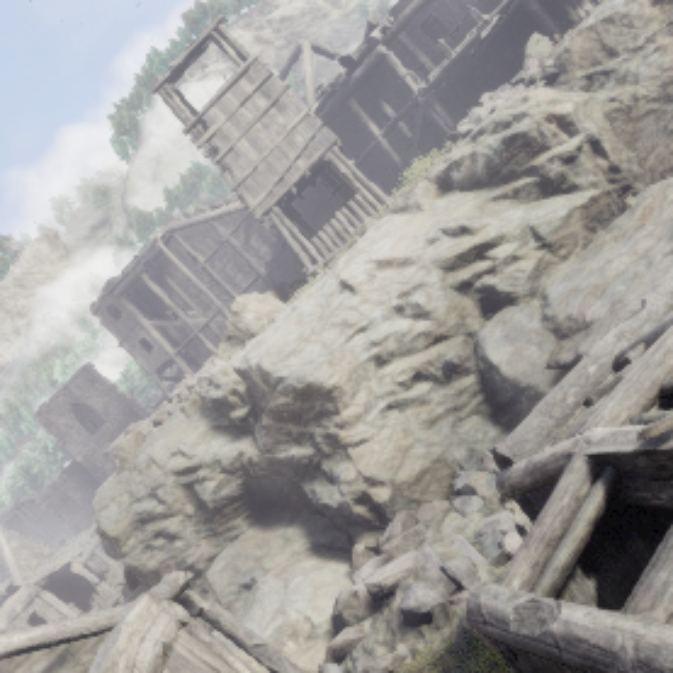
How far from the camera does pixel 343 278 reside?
2110 cm

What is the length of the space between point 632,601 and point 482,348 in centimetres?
1302

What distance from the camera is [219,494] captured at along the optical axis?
21.4 meters

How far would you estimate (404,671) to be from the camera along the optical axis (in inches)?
551

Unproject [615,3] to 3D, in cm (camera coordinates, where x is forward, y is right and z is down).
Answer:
(2298, 735, -850)

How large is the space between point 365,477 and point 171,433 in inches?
294

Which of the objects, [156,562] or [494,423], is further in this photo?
[156,562]

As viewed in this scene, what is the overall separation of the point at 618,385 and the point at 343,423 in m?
10.2

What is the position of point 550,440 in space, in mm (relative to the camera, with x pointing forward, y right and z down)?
(10833, 2957, 1512)

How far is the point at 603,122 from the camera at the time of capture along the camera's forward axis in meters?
21.9

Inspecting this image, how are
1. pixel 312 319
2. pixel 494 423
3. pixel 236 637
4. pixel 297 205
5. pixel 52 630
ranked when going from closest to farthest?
pixel 52 630, pixel 236 637, pixel 494 423, pixel 312 319, pixel 297 205

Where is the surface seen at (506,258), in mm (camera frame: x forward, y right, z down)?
(20028, 4154, -1730)

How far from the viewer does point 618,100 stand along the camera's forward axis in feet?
72.3

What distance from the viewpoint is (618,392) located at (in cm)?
910

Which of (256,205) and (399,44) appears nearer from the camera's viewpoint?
(256,205)

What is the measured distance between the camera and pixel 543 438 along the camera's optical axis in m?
10.8

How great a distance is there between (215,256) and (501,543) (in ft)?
123

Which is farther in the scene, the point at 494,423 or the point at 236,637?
the point at 494,423

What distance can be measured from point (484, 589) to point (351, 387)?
11.4 m

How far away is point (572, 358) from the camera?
16681 mm

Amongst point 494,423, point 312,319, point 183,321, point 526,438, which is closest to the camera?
point 526,438

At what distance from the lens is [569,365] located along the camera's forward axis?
55.0 ft

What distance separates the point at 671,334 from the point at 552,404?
2106mm
